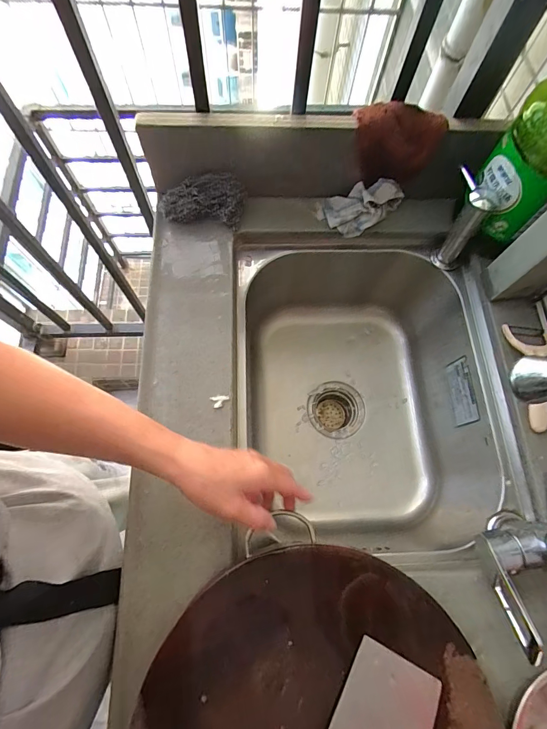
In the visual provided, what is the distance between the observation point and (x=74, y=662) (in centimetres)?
29.0

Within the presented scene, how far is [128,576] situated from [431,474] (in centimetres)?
50.3

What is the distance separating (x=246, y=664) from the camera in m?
0.329

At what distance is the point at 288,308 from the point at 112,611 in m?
0.529

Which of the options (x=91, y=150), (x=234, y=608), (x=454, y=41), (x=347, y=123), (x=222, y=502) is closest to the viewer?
(x=222, y=502)

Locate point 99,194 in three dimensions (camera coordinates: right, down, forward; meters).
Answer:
(-0.686, -0.668, 1.396)

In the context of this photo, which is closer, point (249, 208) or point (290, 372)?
point (249, 208)

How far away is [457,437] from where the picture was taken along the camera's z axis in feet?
1.853

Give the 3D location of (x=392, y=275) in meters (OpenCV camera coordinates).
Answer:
(0.206, -0.153, 0.611)

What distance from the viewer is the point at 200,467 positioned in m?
0.310

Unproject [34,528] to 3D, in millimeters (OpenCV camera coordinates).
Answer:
(-206, 141, 305)

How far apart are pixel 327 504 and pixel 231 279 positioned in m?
0.407

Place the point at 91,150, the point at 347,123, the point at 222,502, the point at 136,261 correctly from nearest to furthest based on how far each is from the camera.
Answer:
the point at 222,502, the point at 347,123, the point at 91,150, the point at 136,261

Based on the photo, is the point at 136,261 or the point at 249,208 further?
the point at 136,261

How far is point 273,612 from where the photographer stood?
345 mm

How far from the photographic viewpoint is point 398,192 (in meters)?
0.530

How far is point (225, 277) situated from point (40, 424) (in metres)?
0.302

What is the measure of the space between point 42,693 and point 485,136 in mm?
746

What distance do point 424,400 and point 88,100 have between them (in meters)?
1.191

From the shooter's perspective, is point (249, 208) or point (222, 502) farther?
point (249, 208)

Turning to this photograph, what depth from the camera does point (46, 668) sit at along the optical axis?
267 millimetres

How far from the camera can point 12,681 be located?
24.3cm

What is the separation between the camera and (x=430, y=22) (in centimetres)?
37.3
